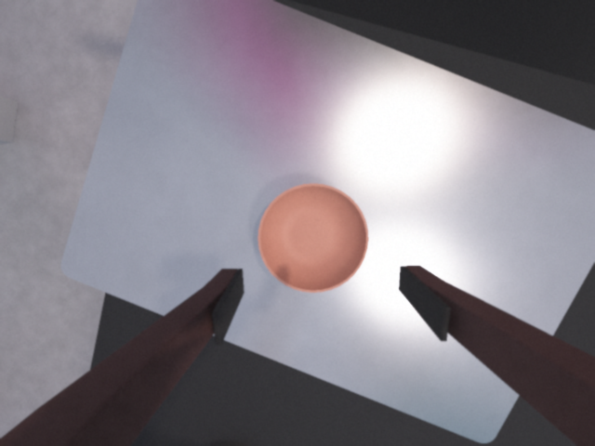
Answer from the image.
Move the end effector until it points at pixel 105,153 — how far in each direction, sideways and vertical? left by 0.269 m and up by 0.072 m
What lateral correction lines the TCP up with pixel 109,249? left by 0.275 m
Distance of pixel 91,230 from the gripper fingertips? 0.379 m
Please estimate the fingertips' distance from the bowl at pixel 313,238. 0.218 m
